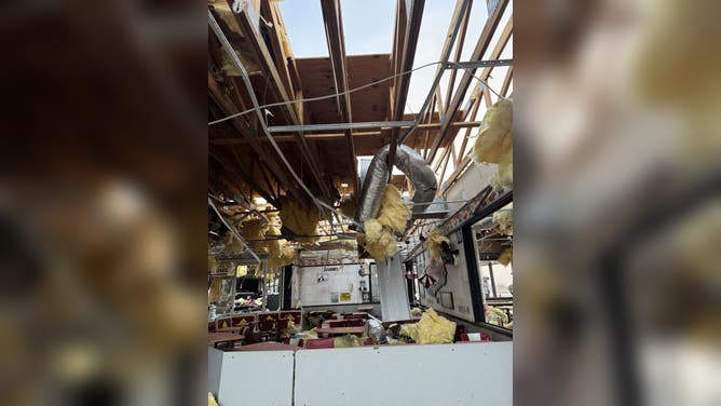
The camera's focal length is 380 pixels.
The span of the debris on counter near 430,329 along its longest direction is 0.67 meters.
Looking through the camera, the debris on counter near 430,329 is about 4.67 meters away.
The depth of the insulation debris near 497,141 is 2.63 meters.
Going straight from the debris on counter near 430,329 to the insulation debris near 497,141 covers 2.84 meters.
